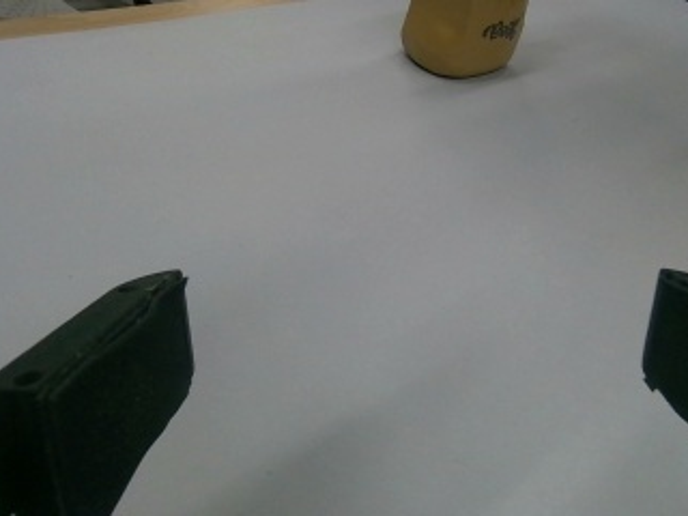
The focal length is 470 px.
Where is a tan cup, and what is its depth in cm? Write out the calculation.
Pixel: (461, 33)
Edge pixels: (403, 38), (517, 38)
Apparent size = 517 - 403 = 114 px
True size ~ 7.9 cm
Distance = focal length * true size / apparent size = 470 * 7.9 / 114 = 32.6 cm
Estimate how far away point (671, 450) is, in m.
0.15
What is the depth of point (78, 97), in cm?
26.2
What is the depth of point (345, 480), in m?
0.13
